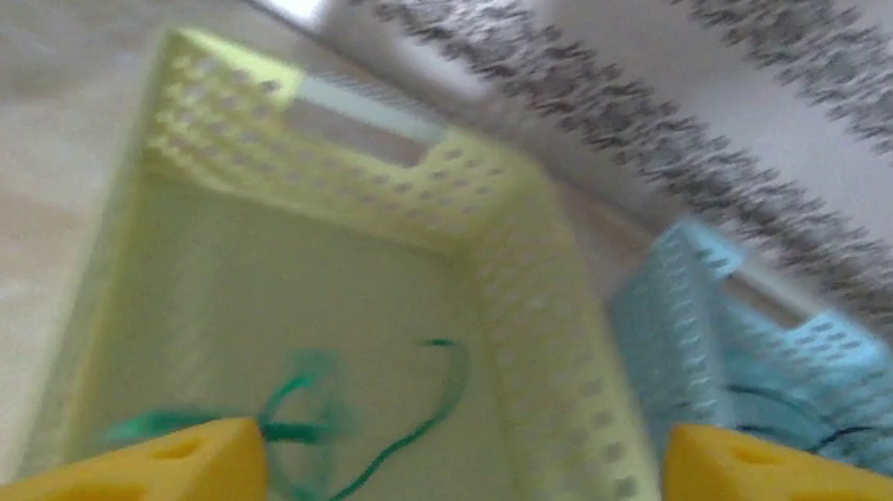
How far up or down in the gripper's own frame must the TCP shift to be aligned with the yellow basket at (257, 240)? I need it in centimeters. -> Down 8 cm.
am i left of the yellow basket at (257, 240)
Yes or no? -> No.
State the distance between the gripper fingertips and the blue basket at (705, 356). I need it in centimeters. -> About 27 cm.
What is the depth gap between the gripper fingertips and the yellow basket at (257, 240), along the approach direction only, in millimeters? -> About 214 mm.
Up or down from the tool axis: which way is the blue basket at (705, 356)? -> Down.
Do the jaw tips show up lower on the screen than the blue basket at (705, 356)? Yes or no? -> Yes.
